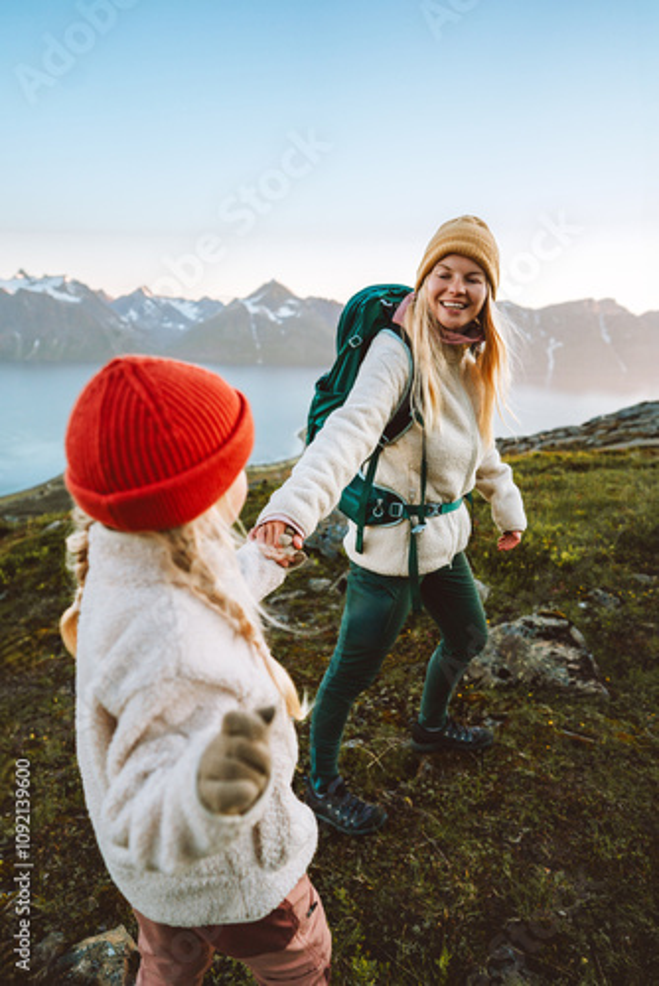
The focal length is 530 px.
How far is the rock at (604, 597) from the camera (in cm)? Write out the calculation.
Endpoints: (588, 593), (620, 605)
True span ≈ 36.5 cm
Apparent span = √((620 − 588)² + (605 − 593)²) = 34 px
Distance = focal length × true span / apparent span = 530 × 36.5 / 34 = 569.0 cm
